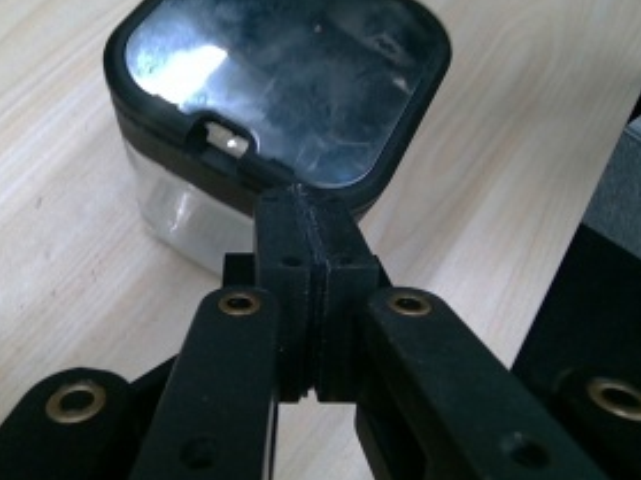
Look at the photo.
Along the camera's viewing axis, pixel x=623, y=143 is 108.3 cm out.
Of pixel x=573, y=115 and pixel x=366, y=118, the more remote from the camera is pixel x=573, y=115.
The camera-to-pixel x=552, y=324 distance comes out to 29.9 cm.
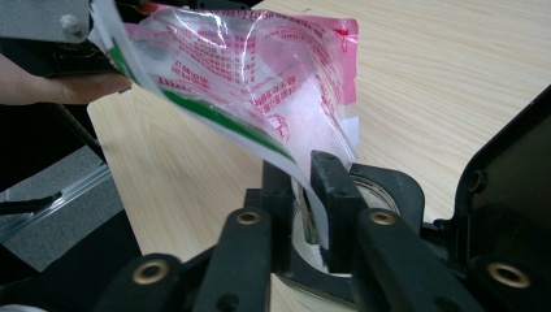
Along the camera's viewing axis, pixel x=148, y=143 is 35.3 cm out.
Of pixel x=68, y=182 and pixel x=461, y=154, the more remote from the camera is pixel x=68, y=182.
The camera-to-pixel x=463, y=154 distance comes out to 24.4 cm.
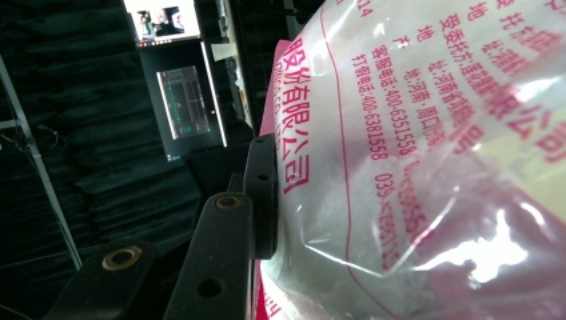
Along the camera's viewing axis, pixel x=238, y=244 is 6.2 cm out.
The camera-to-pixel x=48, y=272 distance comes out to 186.1 cm.
